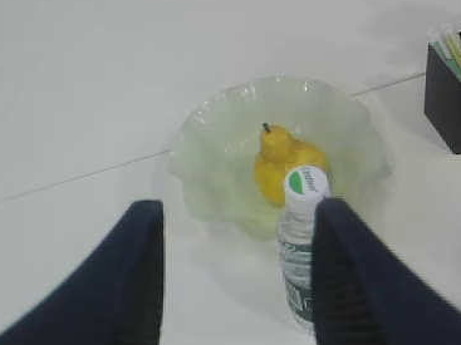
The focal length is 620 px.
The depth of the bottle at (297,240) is 0.46 m.
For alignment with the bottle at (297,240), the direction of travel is right.
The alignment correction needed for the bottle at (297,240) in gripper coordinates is 0.05 m to the right and 0.20 m down.
